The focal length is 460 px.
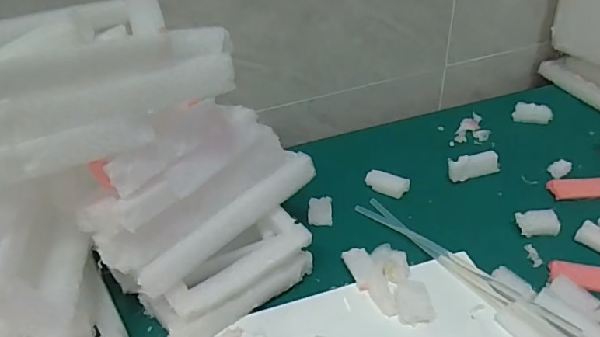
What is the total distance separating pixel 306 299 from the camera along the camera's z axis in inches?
19.08

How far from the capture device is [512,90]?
2.623 feet

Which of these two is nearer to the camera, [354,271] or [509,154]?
[354,271]

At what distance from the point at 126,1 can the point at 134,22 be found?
15mm

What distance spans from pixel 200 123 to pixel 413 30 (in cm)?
44.3

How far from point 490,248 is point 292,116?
0.337 meters

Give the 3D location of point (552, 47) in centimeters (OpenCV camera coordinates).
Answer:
(41.7, -20.0, 75.6)

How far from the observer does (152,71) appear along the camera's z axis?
346 millimetres

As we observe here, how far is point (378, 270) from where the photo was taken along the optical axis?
1.557 feet

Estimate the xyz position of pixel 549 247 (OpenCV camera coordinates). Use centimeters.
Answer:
(27.8, 8.8, 51.0)

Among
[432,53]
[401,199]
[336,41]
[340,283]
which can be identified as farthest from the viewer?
[432,53]

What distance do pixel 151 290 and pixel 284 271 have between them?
0.136 m

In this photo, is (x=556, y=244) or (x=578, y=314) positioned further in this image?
(x=556, y=244)

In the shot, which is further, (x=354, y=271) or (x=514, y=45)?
(x=514, y=45)

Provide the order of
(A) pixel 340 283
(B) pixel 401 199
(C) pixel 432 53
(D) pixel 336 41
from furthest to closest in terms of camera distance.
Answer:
(C) pixel 432 53 > (D) pixel 336 41 > (B) pixel 401 199 > (A) pixel 340 283

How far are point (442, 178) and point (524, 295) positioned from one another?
0.651 ft

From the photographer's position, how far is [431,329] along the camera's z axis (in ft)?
1.438

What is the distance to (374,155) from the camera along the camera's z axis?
0.648m

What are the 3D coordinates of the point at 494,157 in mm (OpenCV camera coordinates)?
(257, -15, 603)

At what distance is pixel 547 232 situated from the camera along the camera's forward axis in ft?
1.704

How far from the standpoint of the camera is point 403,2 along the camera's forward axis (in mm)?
676

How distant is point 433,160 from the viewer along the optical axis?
0.641m

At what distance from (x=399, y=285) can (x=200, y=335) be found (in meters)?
0.204
